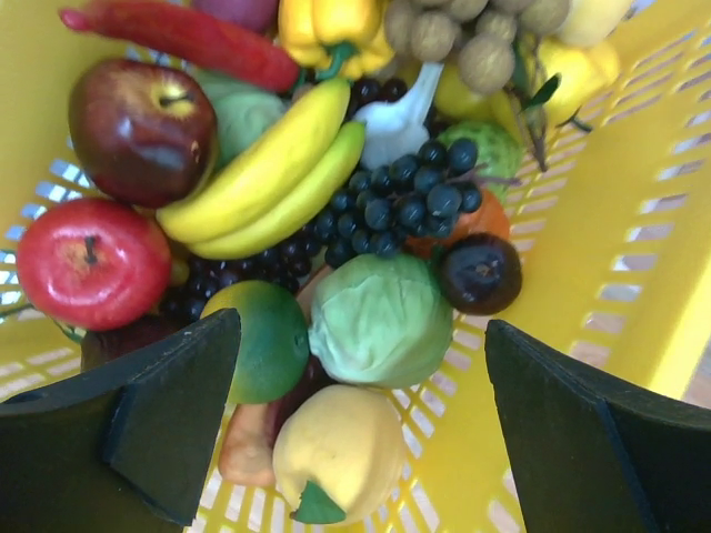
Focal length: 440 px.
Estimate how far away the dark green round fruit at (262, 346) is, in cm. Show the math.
True span ≈ 7.4 cm
Opposite edges: (242, 282), (279, 399)
Apparent span = √((279 - 242)² + (399 - 282)²) = 123 px
Depth = focal length · true span / apparent span = 440 · 7.4 / 123 = 26.5 cm
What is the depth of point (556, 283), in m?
0.237
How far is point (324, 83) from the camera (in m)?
0.275
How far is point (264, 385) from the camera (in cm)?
25.1
